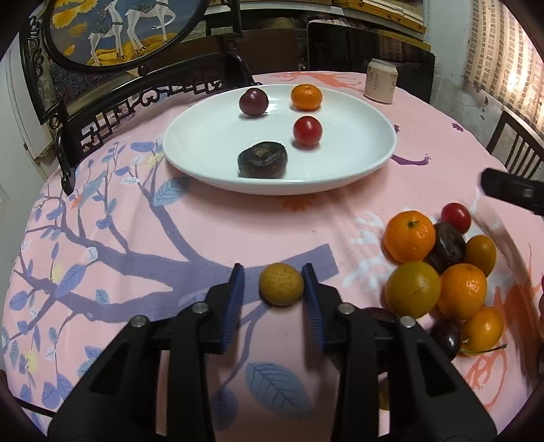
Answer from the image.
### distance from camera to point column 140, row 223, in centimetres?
15.7 cm

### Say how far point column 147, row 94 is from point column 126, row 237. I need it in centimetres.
28.1 cm

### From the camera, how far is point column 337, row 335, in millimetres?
66 mm

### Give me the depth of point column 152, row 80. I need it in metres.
0.260 m

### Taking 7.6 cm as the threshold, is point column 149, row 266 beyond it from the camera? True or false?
true

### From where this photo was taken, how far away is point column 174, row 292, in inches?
4.7 in

